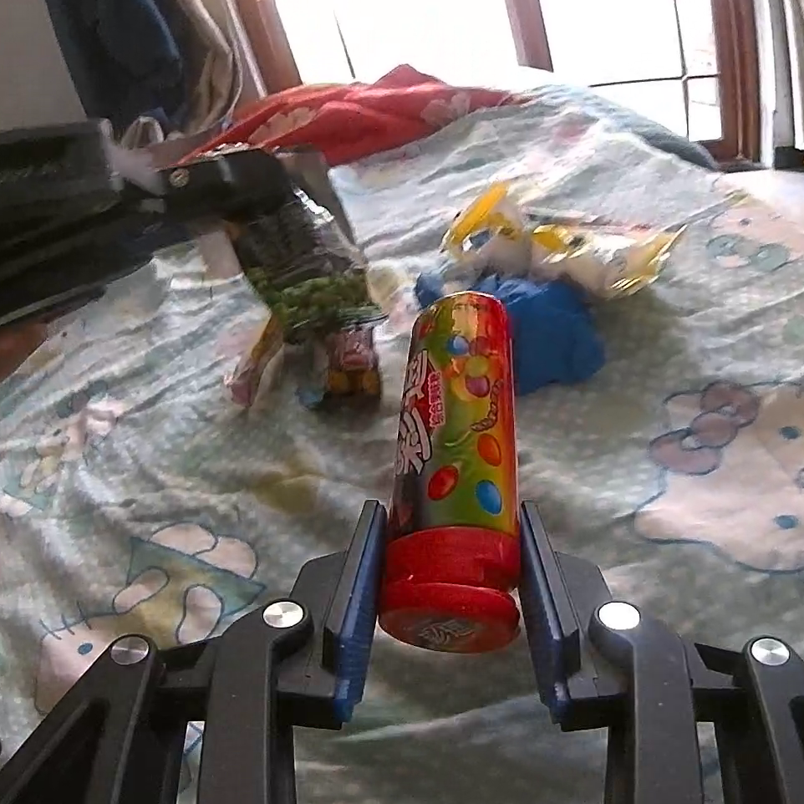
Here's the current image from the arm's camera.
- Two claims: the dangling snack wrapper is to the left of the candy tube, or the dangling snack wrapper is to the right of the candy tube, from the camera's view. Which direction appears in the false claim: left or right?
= right
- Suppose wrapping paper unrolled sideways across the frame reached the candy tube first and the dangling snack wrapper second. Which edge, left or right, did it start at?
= right
